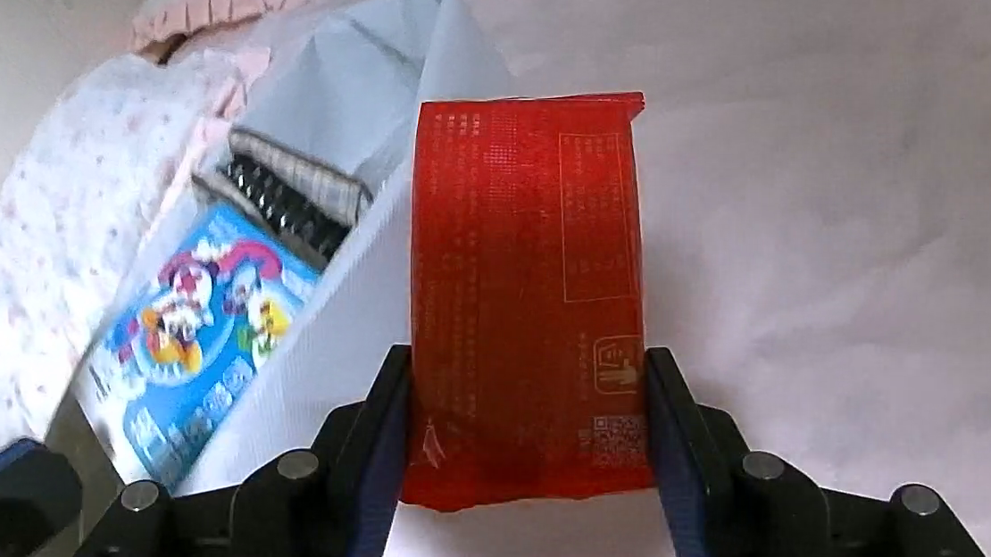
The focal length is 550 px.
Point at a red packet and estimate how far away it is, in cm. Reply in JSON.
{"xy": [529, 345], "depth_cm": 11.8}
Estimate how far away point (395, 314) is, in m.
0.170
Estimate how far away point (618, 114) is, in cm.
14.6
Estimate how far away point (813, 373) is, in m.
0.177
